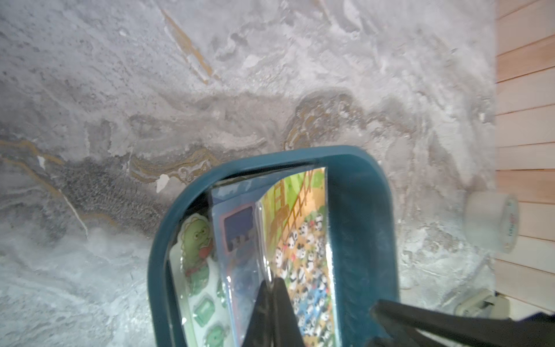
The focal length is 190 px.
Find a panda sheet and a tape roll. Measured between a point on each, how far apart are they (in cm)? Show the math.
Panda sheet: pixel (303, 240), depth ≈ 13.7 cm
Tape roll: pixel (492, 221), depth ≈ 31.8 cm
Offset across the image ≈ 34.0 cm
Depth offset = 31.8 − 13.7 = 18.1 cm
Distance = √(offset across the image² + depth offset²) = √(34.0² + 18.1²) = 38.5 cm
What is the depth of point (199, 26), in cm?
14.5
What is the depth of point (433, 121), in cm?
29.1
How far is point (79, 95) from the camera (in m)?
0.118
